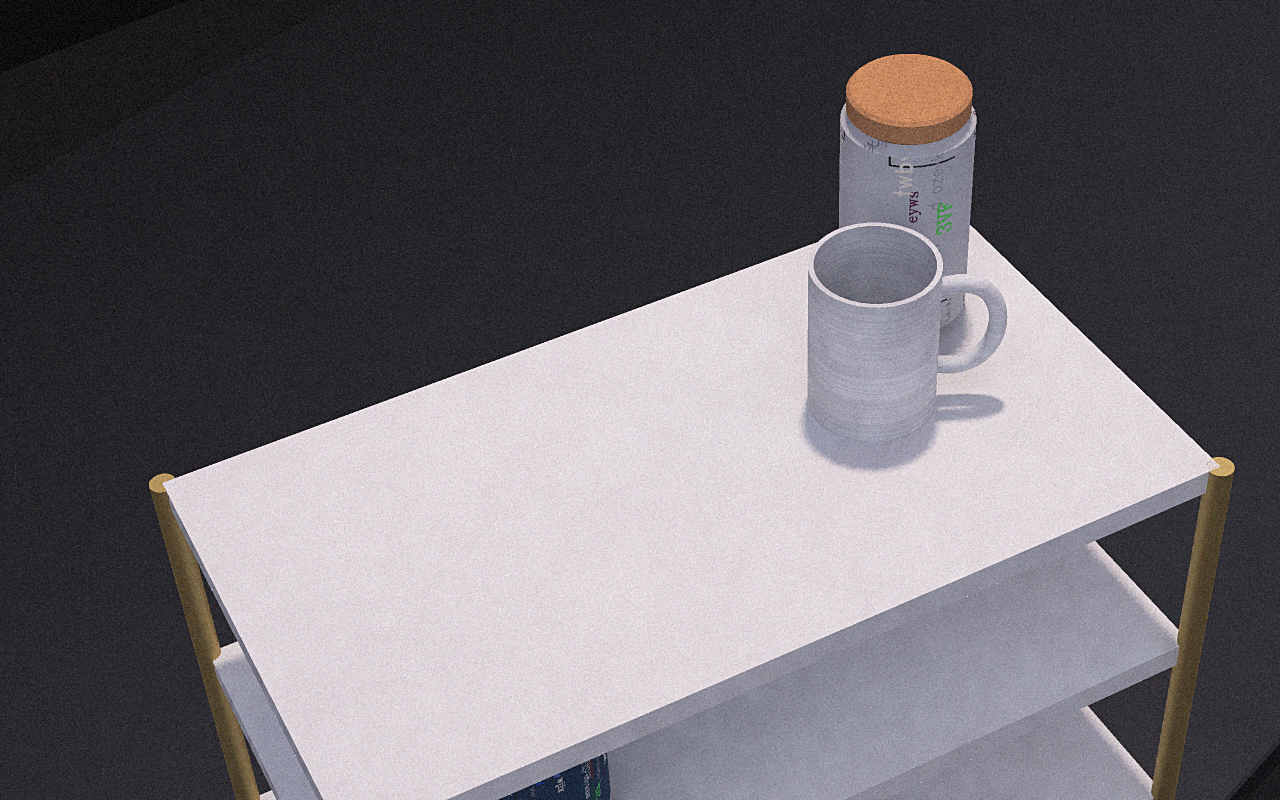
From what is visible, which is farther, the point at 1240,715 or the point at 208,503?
the point at 1240,715

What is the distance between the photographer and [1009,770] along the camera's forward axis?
1.400 meters

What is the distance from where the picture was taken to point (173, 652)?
1.528 meters

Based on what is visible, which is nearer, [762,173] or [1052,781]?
[1052,781]

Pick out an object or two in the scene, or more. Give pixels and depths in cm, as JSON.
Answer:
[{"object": "mug", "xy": [886, 343], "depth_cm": 116.9}]

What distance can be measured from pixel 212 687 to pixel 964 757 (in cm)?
44.2

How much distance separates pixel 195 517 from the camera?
3.941ft

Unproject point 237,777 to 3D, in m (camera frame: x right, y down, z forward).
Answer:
(-0.249, 0.233, 1.385)

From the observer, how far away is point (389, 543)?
1180mm

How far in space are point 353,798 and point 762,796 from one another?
261 millimetres

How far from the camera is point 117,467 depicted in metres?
1.666

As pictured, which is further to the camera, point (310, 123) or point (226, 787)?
point (310, 123)

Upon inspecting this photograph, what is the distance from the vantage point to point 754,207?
6.100ft

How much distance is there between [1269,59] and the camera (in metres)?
1.979

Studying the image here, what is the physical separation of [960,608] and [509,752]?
1.150 ft

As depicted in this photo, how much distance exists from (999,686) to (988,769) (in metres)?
0.150

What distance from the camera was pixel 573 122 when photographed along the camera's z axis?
196.1 cm

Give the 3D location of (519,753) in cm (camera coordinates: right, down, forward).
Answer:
(-5.8, 16.9, 107.2)
